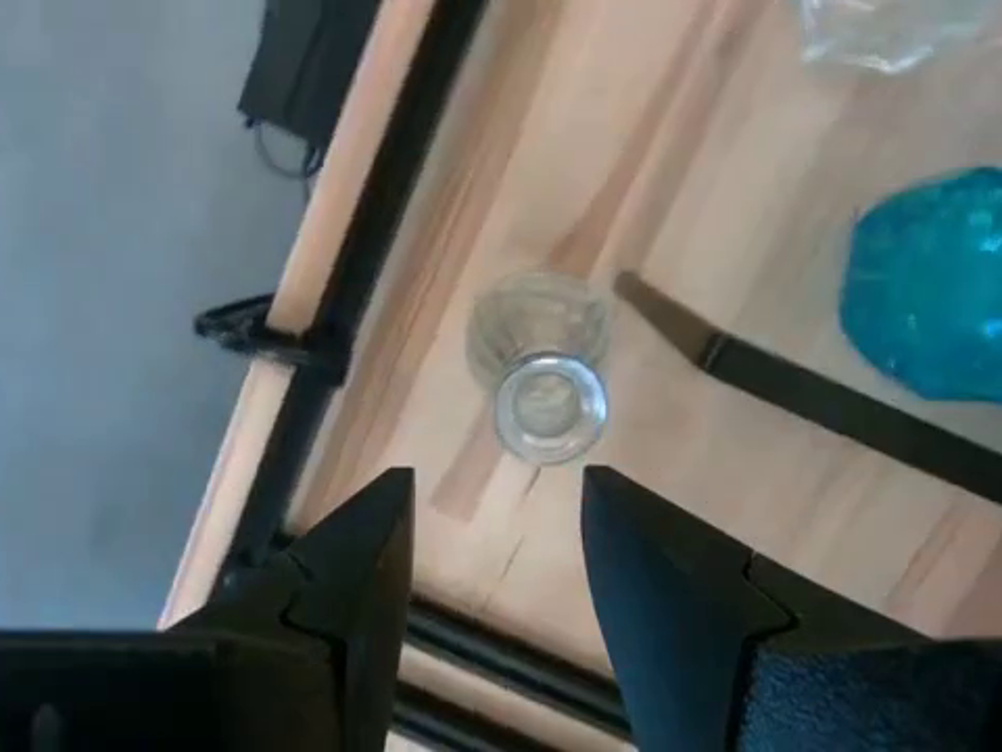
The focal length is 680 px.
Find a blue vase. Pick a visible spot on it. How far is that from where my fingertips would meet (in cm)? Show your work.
Where the fingertips would meet: pixel (507, 499), depth ~ 11.0 cm
Blue vase: pixel (975, 280), depth ~ 18.0 cm
Forward = object depth - fingertip depth = 18.0 - 11.0 = 7.0 cm
Right of the fingertips ~ 13.3 cm
Down from the fingertips ~ -4.6 cm
Distance = sqrt(forward**2 + right**2 + down**2) = sqrt(7.0**2 + 13.3**2 + (-4.6)**2) = 15.7 cm
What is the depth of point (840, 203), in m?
0.27
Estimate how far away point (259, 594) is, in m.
0.07
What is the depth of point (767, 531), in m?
0.35
